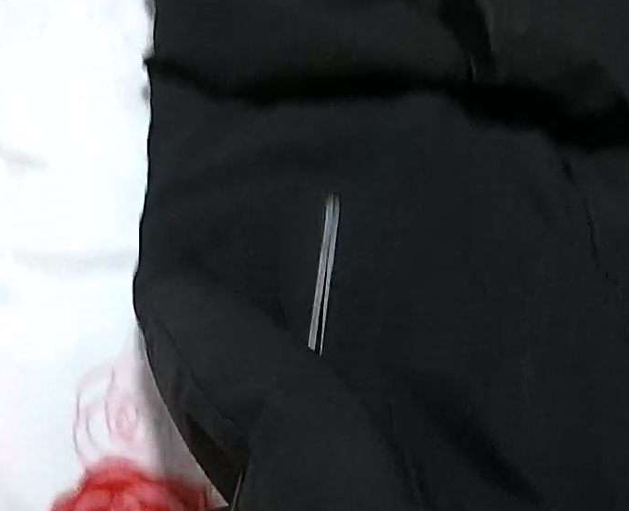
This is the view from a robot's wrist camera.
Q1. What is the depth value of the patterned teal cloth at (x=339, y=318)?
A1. I can't see the patterned teal cloth here.

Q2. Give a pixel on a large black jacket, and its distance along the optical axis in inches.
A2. (x=506, y=255), 10.2 in

